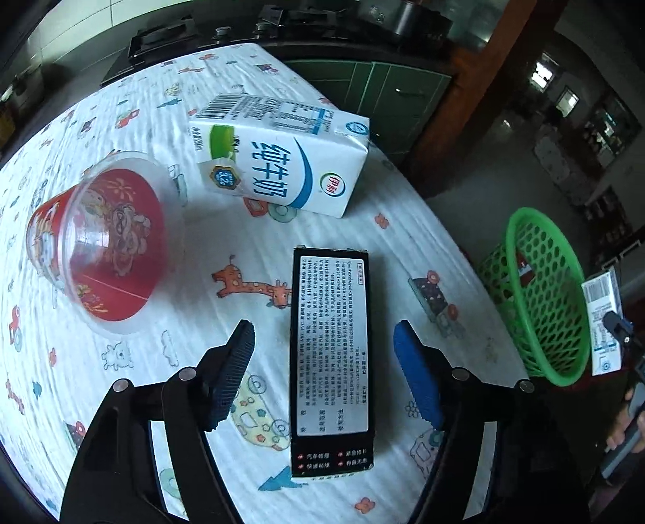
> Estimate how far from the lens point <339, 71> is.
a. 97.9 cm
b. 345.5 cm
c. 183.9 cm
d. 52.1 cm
d
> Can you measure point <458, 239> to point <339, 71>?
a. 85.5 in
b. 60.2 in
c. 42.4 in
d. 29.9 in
c
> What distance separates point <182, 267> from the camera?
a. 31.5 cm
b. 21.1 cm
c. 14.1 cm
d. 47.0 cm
c
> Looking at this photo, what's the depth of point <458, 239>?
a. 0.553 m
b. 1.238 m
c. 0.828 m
b
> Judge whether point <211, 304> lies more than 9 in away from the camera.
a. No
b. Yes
a
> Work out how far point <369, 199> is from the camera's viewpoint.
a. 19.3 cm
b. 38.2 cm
a
